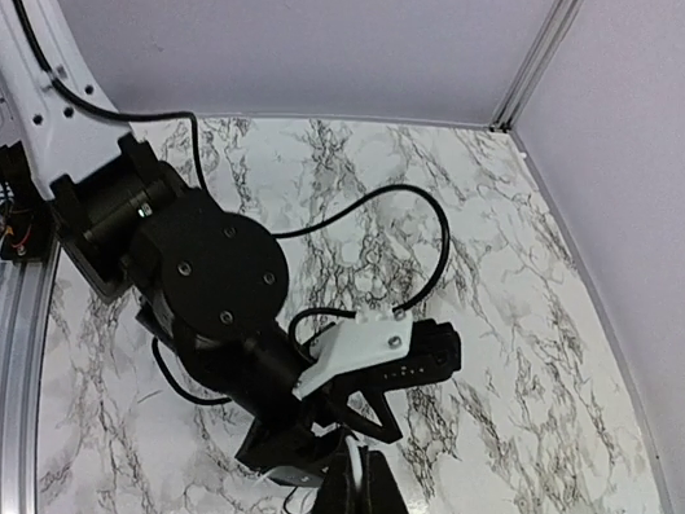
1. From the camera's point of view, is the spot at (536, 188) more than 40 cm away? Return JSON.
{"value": true}
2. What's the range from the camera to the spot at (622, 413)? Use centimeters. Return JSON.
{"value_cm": 48.3}
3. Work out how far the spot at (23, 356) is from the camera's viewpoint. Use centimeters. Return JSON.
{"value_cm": 38.6}
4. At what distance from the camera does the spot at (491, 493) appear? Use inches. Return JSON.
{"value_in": 16.0}
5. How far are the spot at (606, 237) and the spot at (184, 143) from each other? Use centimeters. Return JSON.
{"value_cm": 63.0}
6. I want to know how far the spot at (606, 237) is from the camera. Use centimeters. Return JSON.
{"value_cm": 58.0}
